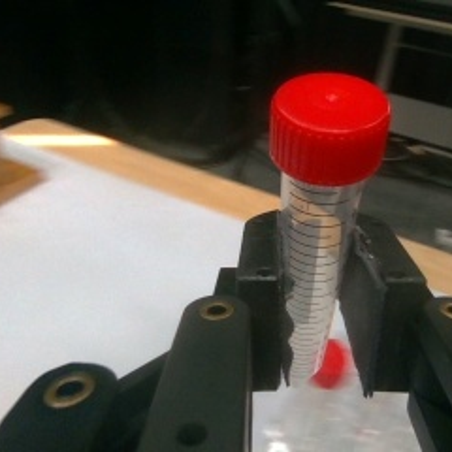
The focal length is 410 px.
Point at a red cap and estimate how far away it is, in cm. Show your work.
Position in the image: (330, 108)
Opposite edges: (272, 129), (387, 129)
Size in pixels = 387 − 272 = 115 px
Real size ≈ 1.6 cm
Depth = focal length × real size ÷ size in pixels = 410 × 1.6 ÷ 115 = 5.7 cm
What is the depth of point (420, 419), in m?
0.070
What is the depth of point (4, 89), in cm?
129.9
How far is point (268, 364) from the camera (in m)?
0.081
